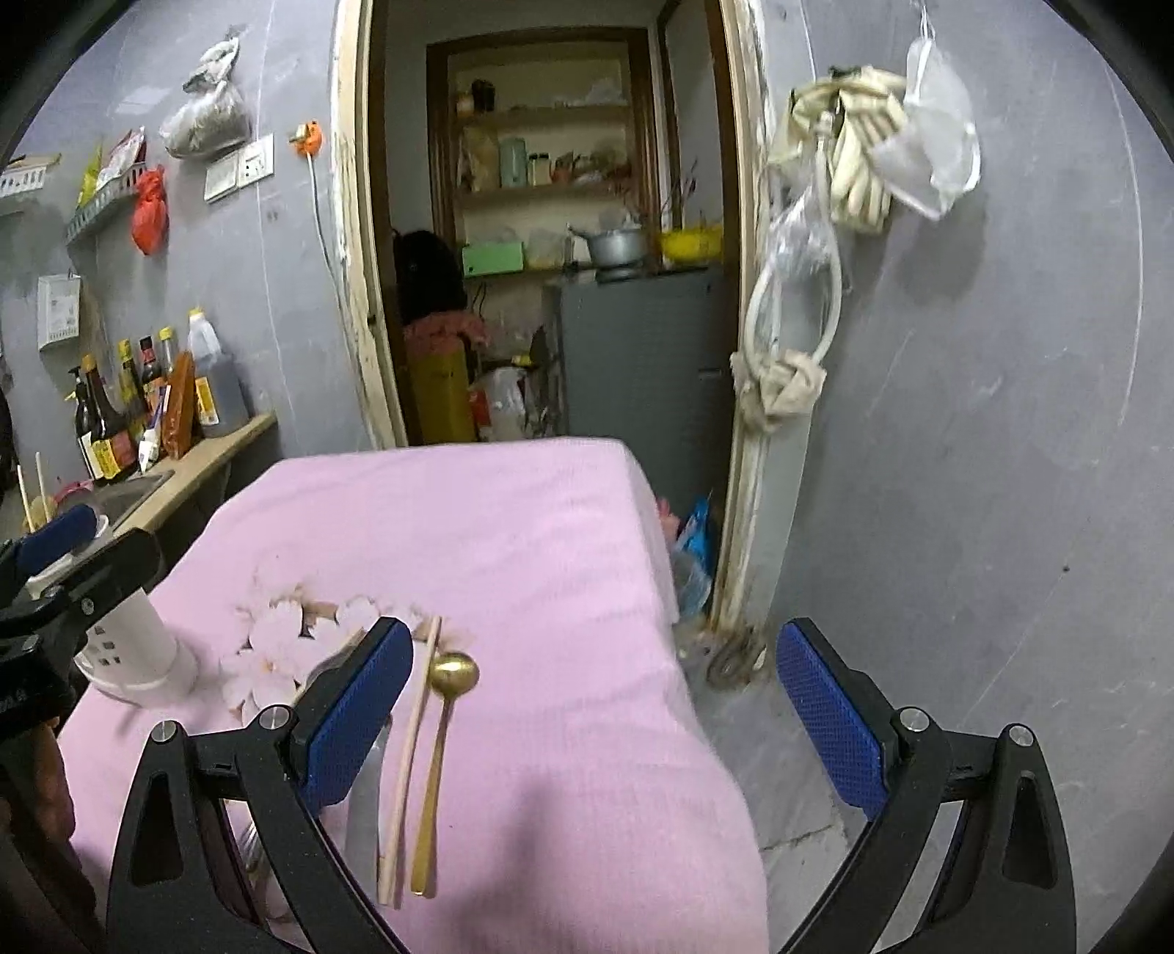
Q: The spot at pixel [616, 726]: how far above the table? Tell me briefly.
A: Relative to the table, the height of the spot at pixel [616, 726] is 0.0 centimetres.
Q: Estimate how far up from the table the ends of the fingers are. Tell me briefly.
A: To bring its tips level with the table, the hand must descend 10.7 centimetres.
